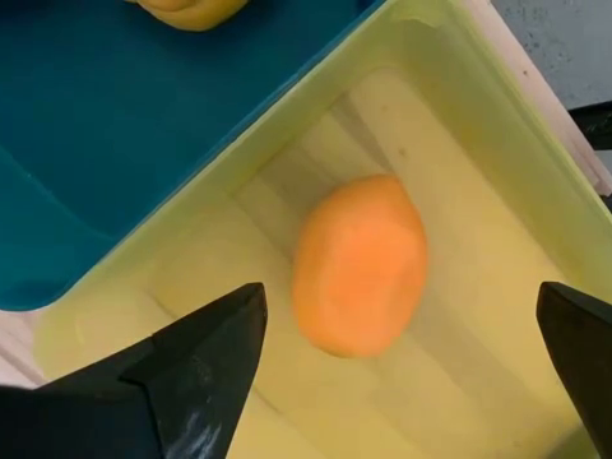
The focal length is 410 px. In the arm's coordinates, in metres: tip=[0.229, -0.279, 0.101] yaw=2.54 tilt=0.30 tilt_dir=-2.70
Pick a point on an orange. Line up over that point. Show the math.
Orange: pixel (360, 265)
Going straight down, the gripper lands at: (377, 273)
Offset right in the picture ≈ -0.007 m
Offset up in the picture ≈ 0.003 m
Picture right, in the arm's axes = (cos(yaw), sin(yaw)) = (cos(2.54), sin(2.54)) = (-0.824, 0.566)
Picture up, in the arm's axes = (-sin(yaw), cos(yaw)) = (-0.566, -0.824)
Move = offset right × picture right + offset up × picture up = -0.007 × (-0.824, 0.566) + 0.003 × (-0.566, -0.824) = (0.004, -0.006) m
Target = tip + move = (0.229, -0.279) + (0.004, -0.006) = (0.233, -0.285) m
Length of the move = √(0.004² + (-0.006)²) = 0.007 m
Lined up already (within 0.02 m)? 0.007 < 0.02, so yes
